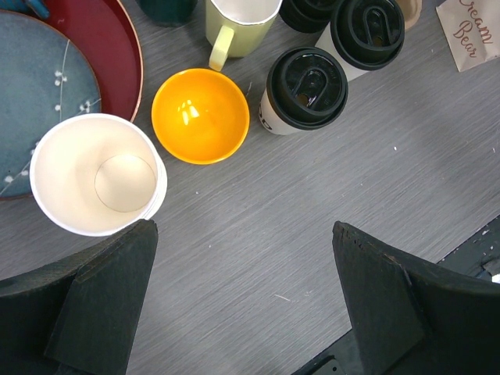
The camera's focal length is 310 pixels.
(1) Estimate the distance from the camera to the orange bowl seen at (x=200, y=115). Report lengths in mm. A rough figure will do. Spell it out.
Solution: Three hundred ninety-one millimetres
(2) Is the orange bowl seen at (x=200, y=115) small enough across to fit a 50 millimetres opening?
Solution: No
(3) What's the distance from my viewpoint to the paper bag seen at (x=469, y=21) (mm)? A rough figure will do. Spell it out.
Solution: Four hundred fifty-four millimetres
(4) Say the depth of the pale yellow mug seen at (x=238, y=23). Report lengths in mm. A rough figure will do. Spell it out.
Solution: Three hundred nine millimetres
